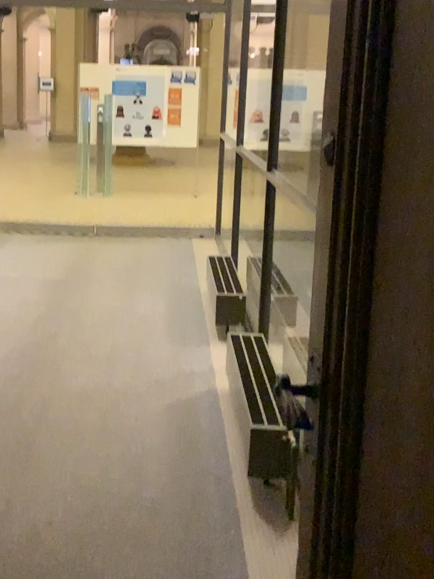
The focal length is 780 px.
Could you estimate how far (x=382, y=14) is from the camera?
110 centimetres

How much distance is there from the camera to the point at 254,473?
10.7ft

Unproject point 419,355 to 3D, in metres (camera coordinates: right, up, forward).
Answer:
(0.26, -0.08, 1.03)

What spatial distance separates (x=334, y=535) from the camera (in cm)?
138

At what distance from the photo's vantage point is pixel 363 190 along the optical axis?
1191 millimetres

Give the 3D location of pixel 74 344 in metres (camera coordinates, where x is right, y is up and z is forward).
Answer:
(-0.87, -0.34, 4.79)

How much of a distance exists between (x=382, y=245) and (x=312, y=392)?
1.44ft

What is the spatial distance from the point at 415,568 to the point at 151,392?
10.6 feet

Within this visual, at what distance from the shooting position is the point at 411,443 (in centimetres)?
106

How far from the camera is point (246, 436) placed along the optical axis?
3379mm

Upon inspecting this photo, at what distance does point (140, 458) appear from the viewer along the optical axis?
350cm

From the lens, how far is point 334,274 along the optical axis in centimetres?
136

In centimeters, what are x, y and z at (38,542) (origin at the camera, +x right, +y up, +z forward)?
(-64, -89, 282)

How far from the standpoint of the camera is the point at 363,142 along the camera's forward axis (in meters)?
1.18

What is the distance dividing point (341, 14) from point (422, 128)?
16.2 inches
